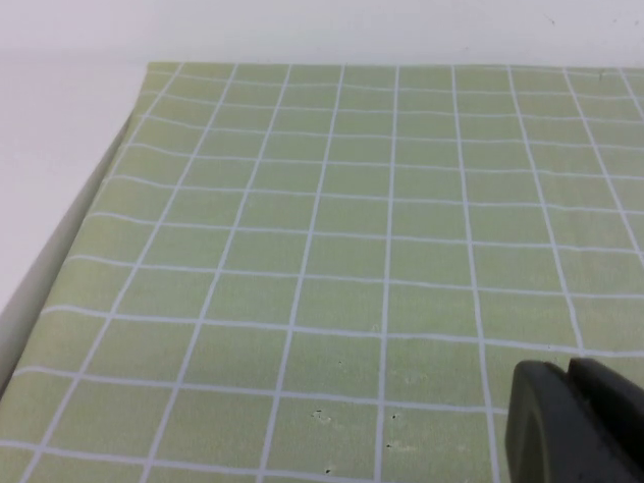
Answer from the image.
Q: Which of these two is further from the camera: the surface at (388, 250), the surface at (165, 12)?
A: the surface at (165, 12)
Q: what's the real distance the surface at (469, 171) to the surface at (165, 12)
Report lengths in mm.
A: 297mm
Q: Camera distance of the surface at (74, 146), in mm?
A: 430mm
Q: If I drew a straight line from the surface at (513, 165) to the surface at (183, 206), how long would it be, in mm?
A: 214mm
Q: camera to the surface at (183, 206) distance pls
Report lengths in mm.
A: 370mm
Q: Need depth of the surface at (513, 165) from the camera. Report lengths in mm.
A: 410mm
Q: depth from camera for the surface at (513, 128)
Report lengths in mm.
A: 450mm
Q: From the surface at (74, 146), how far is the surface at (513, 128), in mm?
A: 309mm
